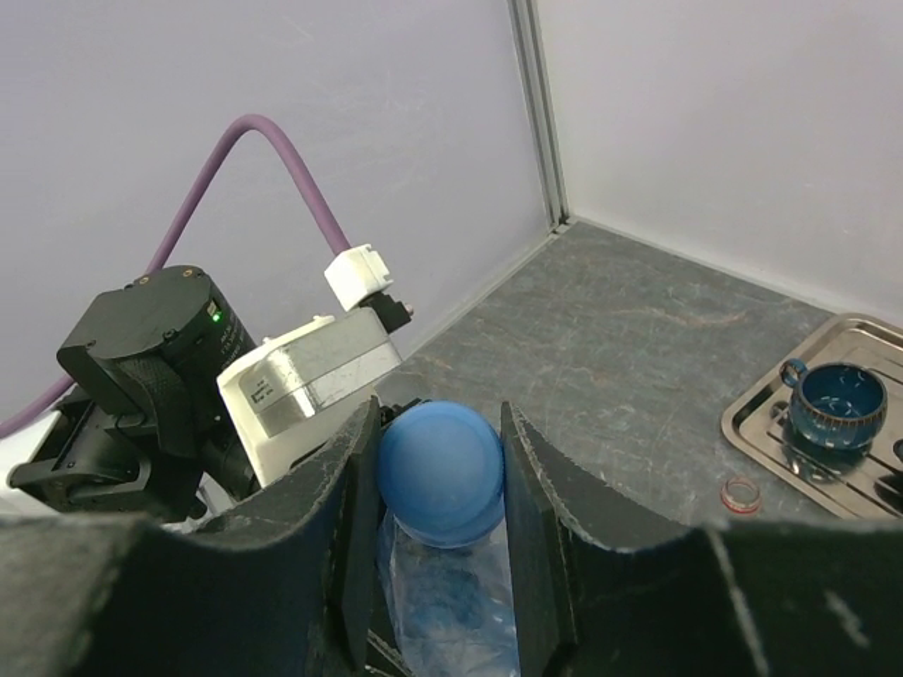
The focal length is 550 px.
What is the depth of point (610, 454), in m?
0.662
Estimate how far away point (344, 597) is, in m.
0.090
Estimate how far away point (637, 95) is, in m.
0.762
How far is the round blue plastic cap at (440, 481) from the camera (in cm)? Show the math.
Physical size ≈ 3.4 cm
Endpoints: (440, 402), (440, 546)
Apparent size = 546 − 402 = 144 px
Depth = focal length × physical size / apparent size = 550 × 3.4 / 144 = 13.0 cm
